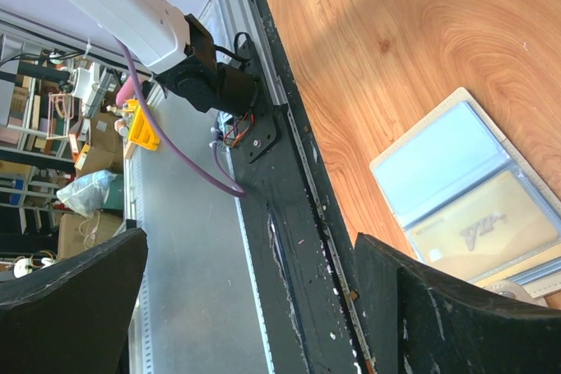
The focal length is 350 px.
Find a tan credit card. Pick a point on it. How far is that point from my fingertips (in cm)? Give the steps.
Where the fingertips would meet: pixel (248, 238), depth ~ 14.9 cm
Tan credit card: pixel (493, 226), depth ~ 24.7 cm
Forward = object depth - fingertip depth = 24.7 - 14.9 = 9.8 cm
Right of the fingertips ~ 16.8 cm
Down from the fingertips ~ 0.4 cm
Total distance = sqrt(forward**2 + right**2 + down**2) = sqrt(9.8**2 + 16.8**2 + 0.4**2) = 19.5 cm
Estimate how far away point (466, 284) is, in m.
0.089
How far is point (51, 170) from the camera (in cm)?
468.5
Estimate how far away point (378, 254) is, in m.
0.116
